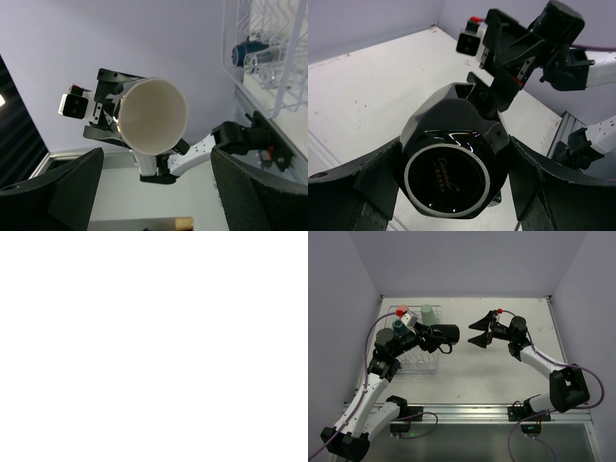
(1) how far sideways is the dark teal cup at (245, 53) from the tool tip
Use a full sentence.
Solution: I need to move sideways to line up with the dark teal cup at (245, 53), and the move is 20.4cm right.
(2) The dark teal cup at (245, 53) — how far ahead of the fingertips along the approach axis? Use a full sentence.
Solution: The gripper's remaining advance to be level with the dark teal cup at (245, 53) is 31.5cm.
